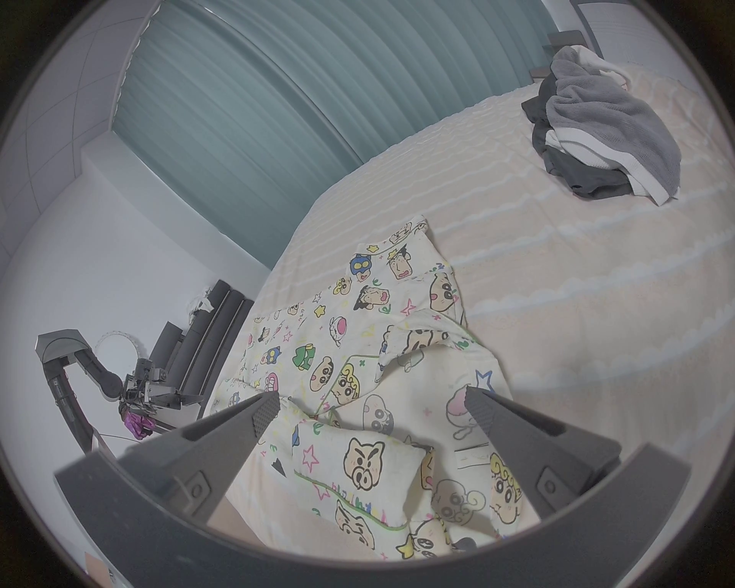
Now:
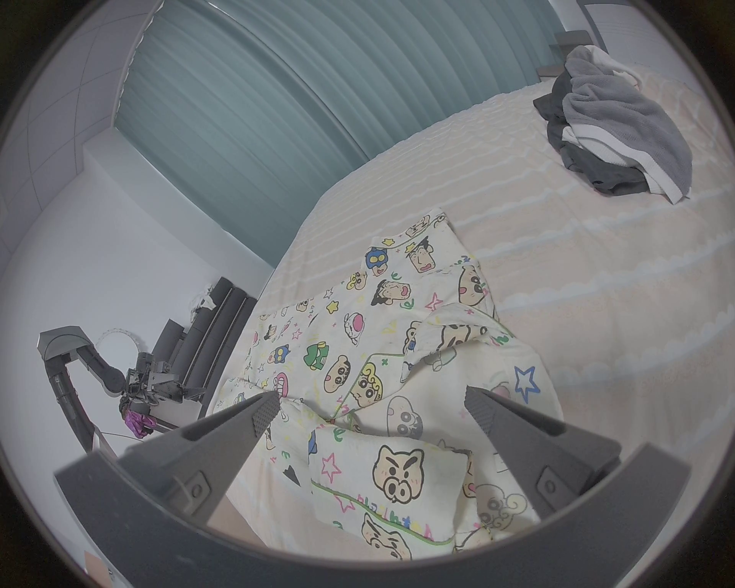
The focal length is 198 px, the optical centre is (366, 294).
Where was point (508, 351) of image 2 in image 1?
[471, 356]
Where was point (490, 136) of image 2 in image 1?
[477, 140]
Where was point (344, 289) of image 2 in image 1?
[331, 294]
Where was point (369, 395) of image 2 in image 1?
[347, 393]
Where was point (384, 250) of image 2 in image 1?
[368, 257]
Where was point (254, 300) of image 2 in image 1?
[250, 302]
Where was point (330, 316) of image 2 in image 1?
[317, 319]
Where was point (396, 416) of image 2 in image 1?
[370, 413]
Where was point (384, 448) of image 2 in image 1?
[353, 440]
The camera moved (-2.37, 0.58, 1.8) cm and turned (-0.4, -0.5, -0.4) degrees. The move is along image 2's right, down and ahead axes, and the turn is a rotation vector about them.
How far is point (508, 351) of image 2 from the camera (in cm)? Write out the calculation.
In image 1: (471, 356)
Lens distortion: too large to triangulate
Estimated depth ≈ 13.3 cm
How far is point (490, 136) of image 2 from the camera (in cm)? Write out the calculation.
In image 1: (477, 140)
Lens distortion: too large to triangulate
Estimated depth ≈ 37.8 cm
